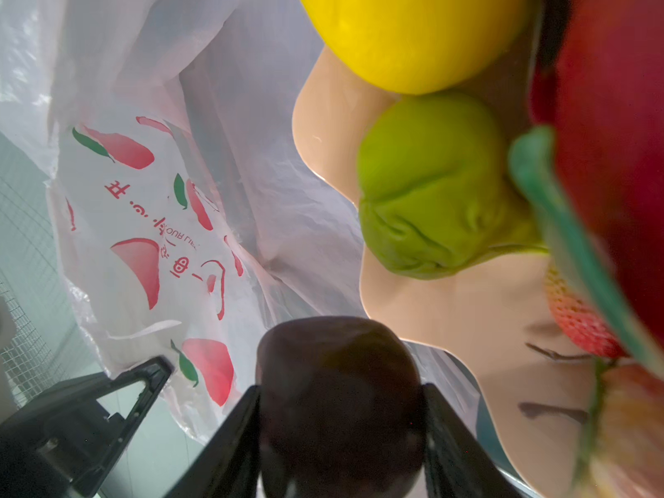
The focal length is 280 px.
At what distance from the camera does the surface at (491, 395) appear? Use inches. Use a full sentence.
From where the picture was taken, the surface at (491, 395) is about 5.2 inches away.
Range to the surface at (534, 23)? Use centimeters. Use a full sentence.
The range from the camera to the surface at (534, 23) is 6.7 centimeters.
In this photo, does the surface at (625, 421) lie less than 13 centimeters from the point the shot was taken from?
yes
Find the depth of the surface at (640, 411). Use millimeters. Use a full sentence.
The camera is separated from the surface at (640, 411) by 73 millimeters.
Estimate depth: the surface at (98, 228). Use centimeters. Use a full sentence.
The distance between the lens and the surface at (98, 228) is 19.6 centimeters.
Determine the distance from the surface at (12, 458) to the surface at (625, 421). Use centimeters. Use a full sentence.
The actual distance between the surface at (12, 458) and the surface at (625, 421) is close to 28.6 centimeters.
